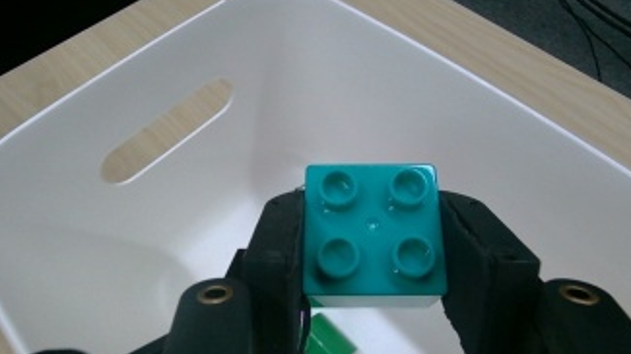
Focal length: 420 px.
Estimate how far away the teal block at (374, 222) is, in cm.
9.9
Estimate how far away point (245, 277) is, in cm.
7.2
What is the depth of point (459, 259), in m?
0.085
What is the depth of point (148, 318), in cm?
25.8
